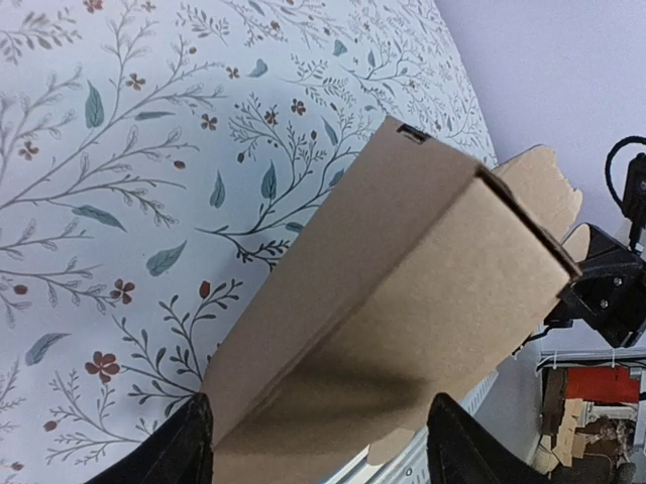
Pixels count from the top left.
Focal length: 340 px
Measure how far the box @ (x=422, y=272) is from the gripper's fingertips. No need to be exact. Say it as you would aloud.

five centimetres

